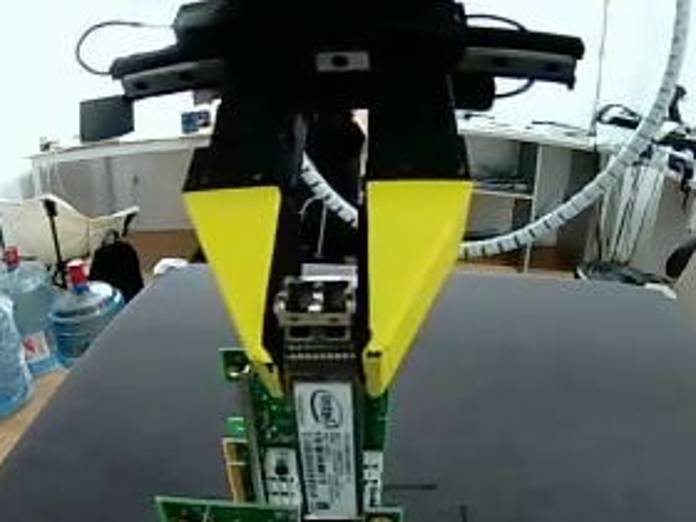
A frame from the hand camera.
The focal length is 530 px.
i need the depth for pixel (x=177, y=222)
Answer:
3.17 metres
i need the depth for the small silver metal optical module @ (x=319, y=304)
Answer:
0.11 metres
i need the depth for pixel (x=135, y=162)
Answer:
3.04 metres
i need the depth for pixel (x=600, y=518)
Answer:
0.28 metres
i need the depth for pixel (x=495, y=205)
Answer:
2.80 metres
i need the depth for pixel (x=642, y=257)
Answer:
2.17 metres
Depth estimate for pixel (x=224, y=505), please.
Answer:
0.12 metres
